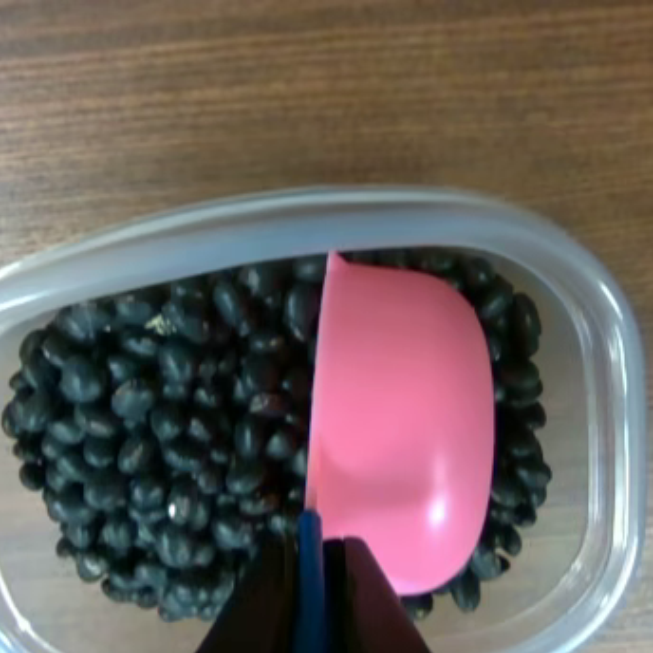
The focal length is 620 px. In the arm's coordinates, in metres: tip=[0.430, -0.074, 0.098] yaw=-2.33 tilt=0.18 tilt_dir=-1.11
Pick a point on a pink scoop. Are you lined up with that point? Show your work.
Pink scoop: at (405, 405)
Where the gripper would land: (308, 490)
Offset right in the picture ≈ 0.018 m
Offset up in the picture ≈ 0.016 m
Picture right, in the arm's axes = (cos(yaw), sin(yaw)) = (cos(-2.33), sin(-2.33)) = (-0.688, -0.725)
Picture up, in the arm's axes = (-sin(yaw), cos(yaw)) = (0.725, -0.688)
Move = offset right · picture right + offset up · picture up = 0.018 · (-0.688, -0.725) + 0.016 · (0.725, -0.688) = (-0.001, -0.024) m
Target = tip + move = (0.430, -0.074) + (-0.001, -0.024) = (0.429, -0.098) m
Distance to move = √((-0.001)² + (-0.024)²) = 0.024 m
Lined up (within 0.02 m)? 0.024 ≥ 0.02, so no
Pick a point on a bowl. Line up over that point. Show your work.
Bowl: at (46, 610)
Where the gripper would land: (308, 490)
Offset right in the picture ≈ -0.092 m
Offset up in the picture ≈ -0.096 m
Picture right, in the arm's axes = (cos(yaw), sin(yaw)) = (cos(-2.33), sin(-2.33)) = (-0.688, -0.725)
Picture up, in the arm's axes = (-sin(yaw), cos(yaw)) = (0.725, -0.688)
Move = offset right · picture right + offset up · picture up = -0.092 · (-0.688, -0.725) + (-0.096) · (0.725, -0.688) = (-0.006, 0.133) m
Target = tip + move = (0.430, -0.074) + (-0.006, 0.133) = (0.424, 0.059) m
Distance to move = √((-0.006)² + 0.133²) = 0.133 m
Lined up to begin with (within 0.02 m)? 0.133 ≥ 0.02, so no
